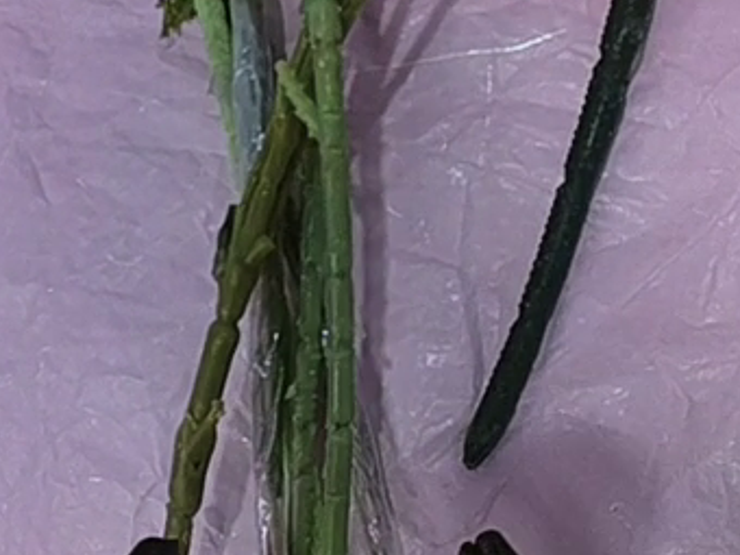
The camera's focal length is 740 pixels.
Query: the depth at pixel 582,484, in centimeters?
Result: I'd say 13.8 centimeters.
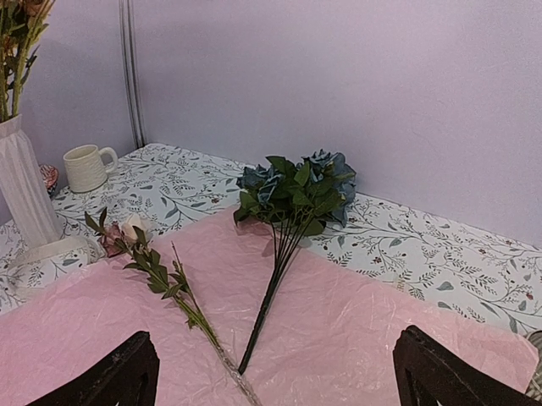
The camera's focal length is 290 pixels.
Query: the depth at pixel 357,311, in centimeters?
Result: I'd say 32.5 centimeters.
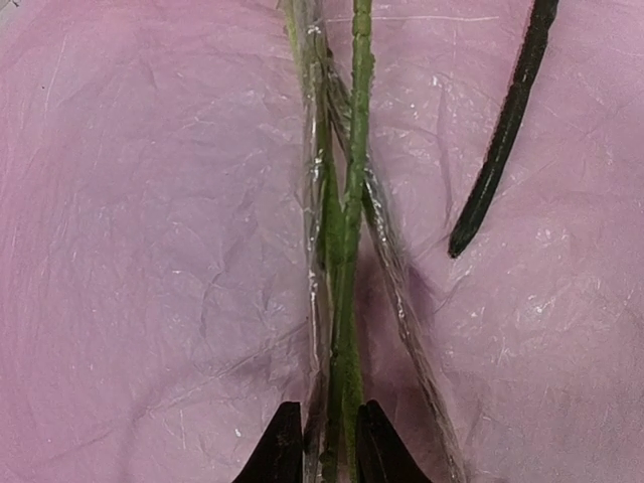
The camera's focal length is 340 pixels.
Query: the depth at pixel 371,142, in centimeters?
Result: I'd say 10.0 centimeters.
